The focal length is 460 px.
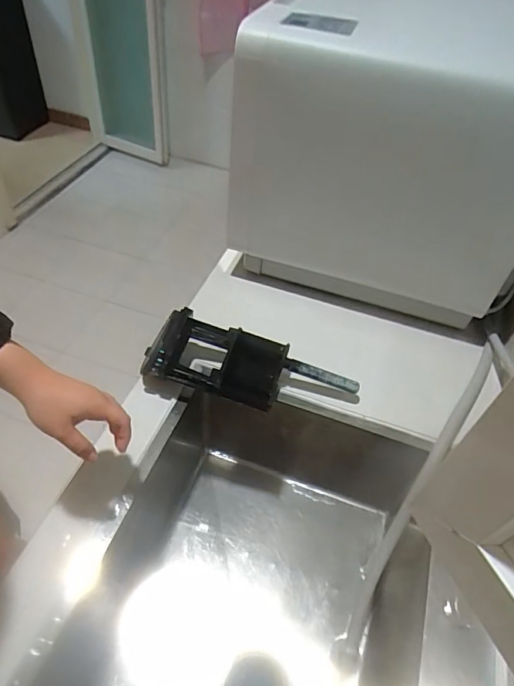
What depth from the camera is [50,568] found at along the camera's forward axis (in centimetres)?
48.6

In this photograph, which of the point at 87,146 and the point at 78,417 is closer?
the point at 78,417

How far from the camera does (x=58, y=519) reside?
1.710 feet

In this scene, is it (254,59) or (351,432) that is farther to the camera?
(351,432)

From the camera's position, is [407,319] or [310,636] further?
[407,319]

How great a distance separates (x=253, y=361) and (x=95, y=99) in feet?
6.088

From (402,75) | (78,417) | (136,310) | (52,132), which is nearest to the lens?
(78,417)

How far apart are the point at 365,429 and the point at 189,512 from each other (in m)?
0.307

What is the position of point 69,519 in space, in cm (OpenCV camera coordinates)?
(-21.9, 20.6, 52.6)

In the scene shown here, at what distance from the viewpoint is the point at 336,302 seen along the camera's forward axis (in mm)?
822

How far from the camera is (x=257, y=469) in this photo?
0.784 m

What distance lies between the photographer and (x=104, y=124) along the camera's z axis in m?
2.142

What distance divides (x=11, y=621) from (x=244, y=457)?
418mm

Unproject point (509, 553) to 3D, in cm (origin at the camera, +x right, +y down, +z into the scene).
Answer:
(12.7, 10.6, 23.1)

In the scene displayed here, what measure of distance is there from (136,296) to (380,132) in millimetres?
1271

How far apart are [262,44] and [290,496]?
64.8cm

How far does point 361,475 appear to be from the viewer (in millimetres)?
716

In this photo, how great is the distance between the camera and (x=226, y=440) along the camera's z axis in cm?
77.9

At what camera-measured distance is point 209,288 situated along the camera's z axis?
84.1 cm

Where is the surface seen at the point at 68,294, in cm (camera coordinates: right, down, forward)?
(-69.5, -17.6, 170.0)

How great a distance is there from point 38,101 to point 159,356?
200.4cm

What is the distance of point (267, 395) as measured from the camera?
618mm

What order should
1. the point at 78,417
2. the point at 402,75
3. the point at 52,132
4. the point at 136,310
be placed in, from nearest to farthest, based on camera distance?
the point at 78,417 < the point at 402,75 < the point at 136,310 < the point at 52,132
